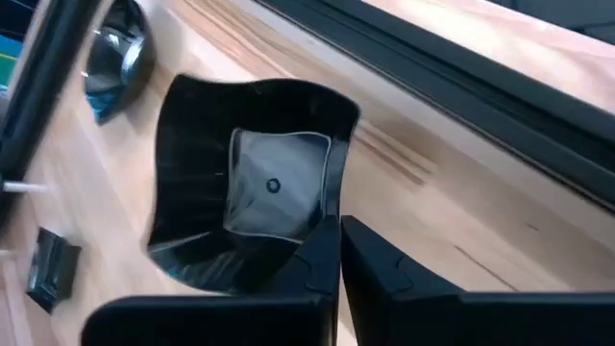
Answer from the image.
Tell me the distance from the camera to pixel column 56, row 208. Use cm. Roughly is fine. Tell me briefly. Looks like 31 centimeters.
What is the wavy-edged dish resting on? A light wooden surface
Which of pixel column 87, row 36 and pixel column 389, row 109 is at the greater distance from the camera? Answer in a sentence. That's pixel column 87, row 36.
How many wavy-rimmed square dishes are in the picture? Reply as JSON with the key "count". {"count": 1}
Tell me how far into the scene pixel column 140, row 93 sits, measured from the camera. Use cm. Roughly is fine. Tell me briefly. 25 centimeters from the camera.
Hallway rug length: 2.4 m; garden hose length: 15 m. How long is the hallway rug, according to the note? The hallway rug is 2.4 m long.
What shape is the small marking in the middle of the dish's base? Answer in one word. Circle
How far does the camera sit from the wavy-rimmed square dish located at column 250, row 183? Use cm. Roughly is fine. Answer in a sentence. The camera is 14 centimeters from the wavy-rimmed square dish located at column 250, row 183.
